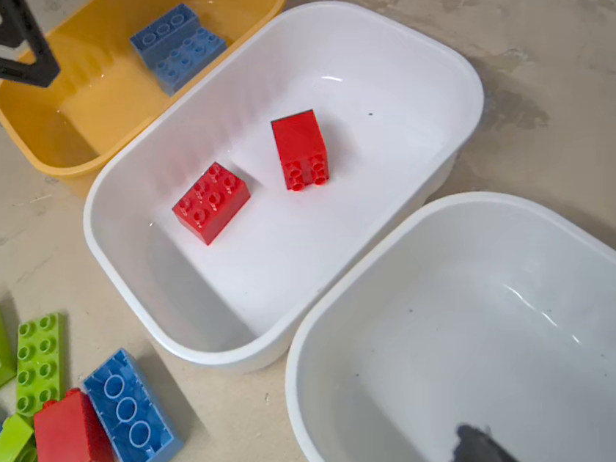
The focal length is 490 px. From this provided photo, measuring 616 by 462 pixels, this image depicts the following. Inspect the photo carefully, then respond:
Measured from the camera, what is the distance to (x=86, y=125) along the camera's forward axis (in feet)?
1.374

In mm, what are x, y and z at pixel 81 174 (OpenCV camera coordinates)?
(-158, -36, 320)

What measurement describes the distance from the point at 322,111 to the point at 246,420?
222 mm

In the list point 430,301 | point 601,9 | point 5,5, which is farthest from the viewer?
point 601,9

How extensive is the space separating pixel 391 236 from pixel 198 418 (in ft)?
0.507

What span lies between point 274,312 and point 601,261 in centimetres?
17.2

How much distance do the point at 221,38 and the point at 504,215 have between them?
0.973 feet

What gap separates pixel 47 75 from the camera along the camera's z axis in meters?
0.259

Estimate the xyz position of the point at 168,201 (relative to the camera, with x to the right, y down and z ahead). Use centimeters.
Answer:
(-10.8, -2.1, 36.6)

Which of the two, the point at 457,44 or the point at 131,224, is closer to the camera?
the point at 131,224

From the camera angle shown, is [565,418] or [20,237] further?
[20,237]

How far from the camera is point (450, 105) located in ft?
1.113

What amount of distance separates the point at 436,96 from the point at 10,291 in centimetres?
34.2

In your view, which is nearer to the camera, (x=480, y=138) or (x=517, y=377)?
(x=517, y=377)

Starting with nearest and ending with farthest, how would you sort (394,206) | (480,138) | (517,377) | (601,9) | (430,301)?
(394,206) → (517,377) → (430,301) → (480,138) → (601,9)

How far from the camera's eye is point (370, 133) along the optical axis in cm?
38.4

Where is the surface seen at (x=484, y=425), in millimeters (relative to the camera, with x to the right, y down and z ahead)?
(87, 93, 291)

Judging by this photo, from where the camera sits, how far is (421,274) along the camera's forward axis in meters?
0.314

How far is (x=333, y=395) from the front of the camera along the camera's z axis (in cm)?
29.5

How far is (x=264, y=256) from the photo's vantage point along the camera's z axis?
347 mm

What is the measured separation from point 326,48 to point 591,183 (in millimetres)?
193

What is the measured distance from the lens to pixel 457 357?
30.6 cm

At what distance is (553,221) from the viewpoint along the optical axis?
0.268 m
